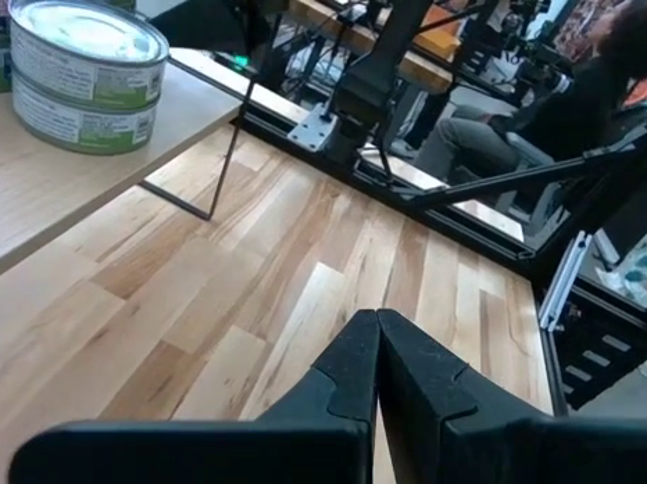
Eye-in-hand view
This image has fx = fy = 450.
[INFO] tool tip to the green-labelled tuna tin located at (x=90, y=53) along axis: 171 millimeters
[INFO] the green-labelled tuna tin located at (x=90, y=53) side-to-side offset: left 147 millimeters
